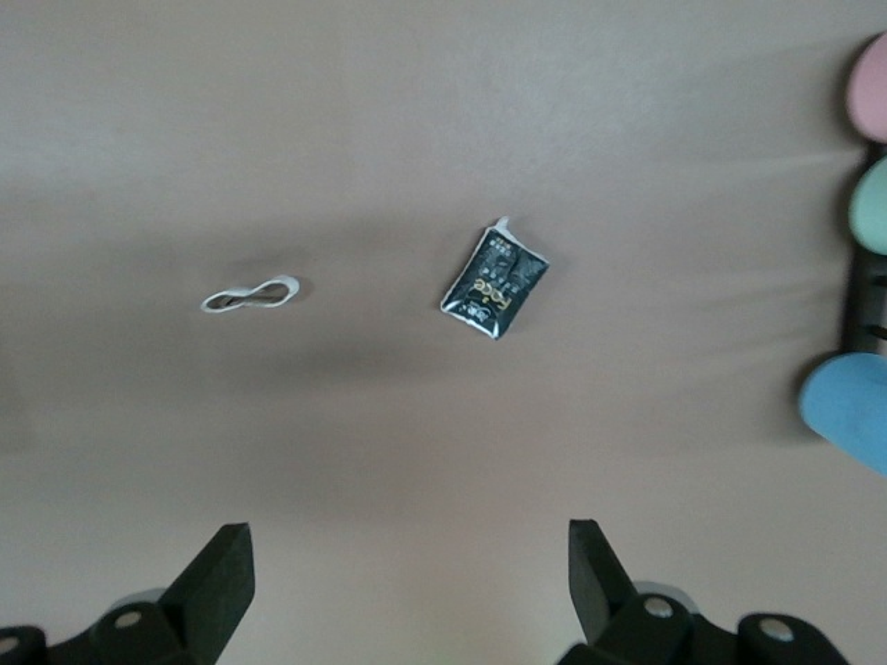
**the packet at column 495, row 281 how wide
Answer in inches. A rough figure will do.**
about 2 in

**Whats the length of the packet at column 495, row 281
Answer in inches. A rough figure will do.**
about 3 in

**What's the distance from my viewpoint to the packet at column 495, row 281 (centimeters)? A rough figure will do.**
about 41 cm

